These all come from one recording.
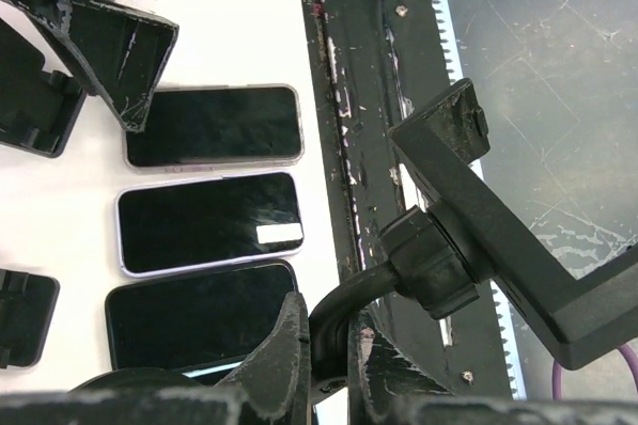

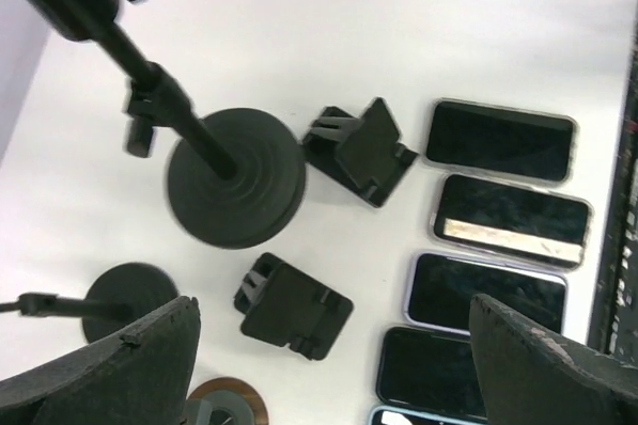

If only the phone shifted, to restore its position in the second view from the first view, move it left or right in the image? Right.
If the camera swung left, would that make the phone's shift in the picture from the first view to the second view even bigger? Yes.
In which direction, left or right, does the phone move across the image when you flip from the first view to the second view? Right.
